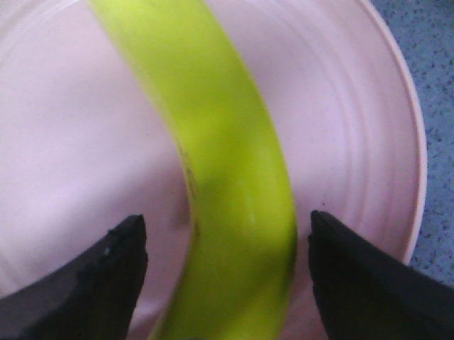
1. If only the gripper can move, must it move right to line up with the plate @ (89, 156)?
[A] No
[B] Yes
A
2. Is advancing the gripper 1 inch enough to take its fingertips past the plate @ (89, 156)?
[A] No
[B] Yes
A
3. In the wrist camera image, which vertical direction is the plate @ (89, 156) from the banana @ (230, 294)? Select down or up.
[A] up
[B] down
A
4. In the camera view, which way is the plate @ (89, 156) from the banana @ (230, 294): left or right?
[A] left
[B] right
A
